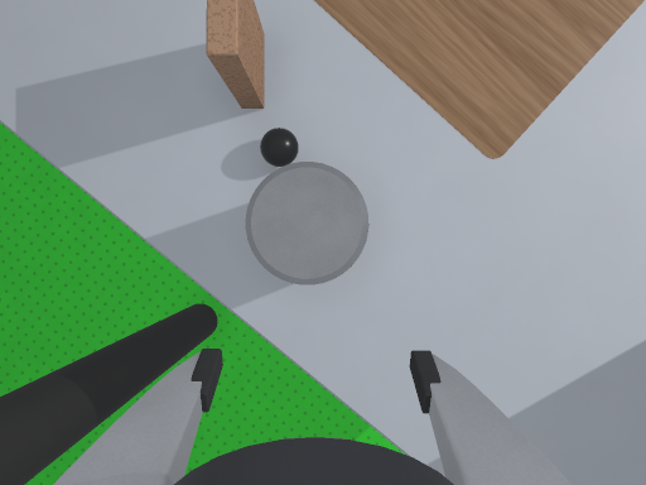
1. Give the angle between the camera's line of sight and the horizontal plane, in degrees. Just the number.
89
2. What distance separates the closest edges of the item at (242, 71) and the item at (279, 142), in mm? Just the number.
22
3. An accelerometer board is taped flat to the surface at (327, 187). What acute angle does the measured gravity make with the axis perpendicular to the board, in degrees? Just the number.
0
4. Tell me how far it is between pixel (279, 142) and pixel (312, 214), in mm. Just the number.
103
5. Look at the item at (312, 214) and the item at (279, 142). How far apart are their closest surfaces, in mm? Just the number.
17
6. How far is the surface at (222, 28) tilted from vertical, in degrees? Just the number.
90
